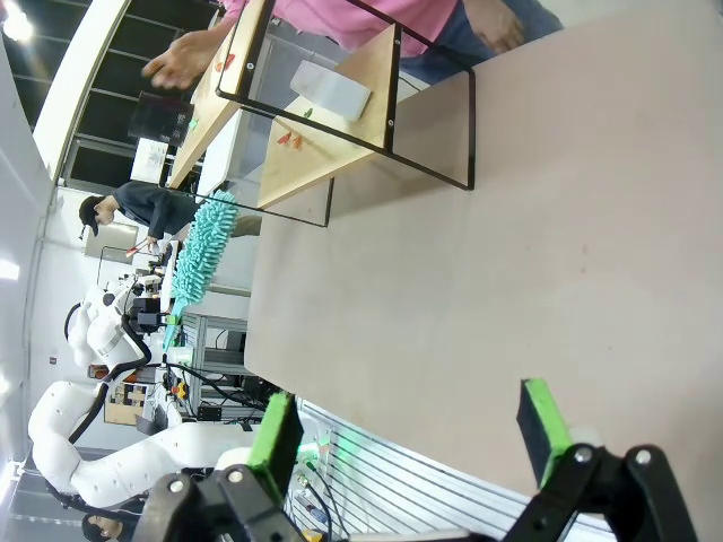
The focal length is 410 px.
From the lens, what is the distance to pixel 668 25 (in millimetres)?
305

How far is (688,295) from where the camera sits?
11.56 inches

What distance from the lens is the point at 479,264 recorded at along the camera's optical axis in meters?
0.519

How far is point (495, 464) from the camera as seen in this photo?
444 millimetres

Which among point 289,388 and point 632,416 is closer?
point 632,416

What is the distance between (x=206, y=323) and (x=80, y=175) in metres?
3.743

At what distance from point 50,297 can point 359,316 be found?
526.7cm

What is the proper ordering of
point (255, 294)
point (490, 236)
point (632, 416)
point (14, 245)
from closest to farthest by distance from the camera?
point (632, 416) → point (490, 236) → point (255, 294) → point (14, 245)

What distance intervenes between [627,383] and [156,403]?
9.730 feet

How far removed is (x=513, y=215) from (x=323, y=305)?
45.3cm

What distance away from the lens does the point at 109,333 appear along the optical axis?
3.079 ft

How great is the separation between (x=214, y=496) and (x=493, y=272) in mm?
454

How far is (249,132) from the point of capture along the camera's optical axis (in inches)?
70.72

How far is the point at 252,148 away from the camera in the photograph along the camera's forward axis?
2.111 m

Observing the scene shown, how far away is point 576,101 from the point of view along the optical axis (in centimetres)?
41.7

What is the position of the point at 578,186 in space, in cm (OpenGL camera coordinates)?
(24.6, 10.4, -40.9)

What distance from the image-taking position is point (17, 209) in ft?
9.830

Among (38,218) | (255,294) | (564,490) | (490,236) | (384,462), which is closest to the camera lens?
(564,490)

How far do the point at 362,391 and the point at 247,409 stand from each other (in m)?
1.871

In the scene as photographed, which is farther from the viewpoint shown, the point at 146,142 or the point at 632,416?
the point at 146,142

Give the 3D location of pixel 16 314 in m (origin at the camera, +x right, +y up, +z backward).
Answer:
(-3.893, -0.404, -3.361)

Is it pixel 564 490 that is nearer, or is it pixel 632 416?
pixel 564 490

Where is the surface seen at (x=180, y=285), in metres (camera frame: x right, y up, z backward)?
(-0.419, -0.015, -0.871)
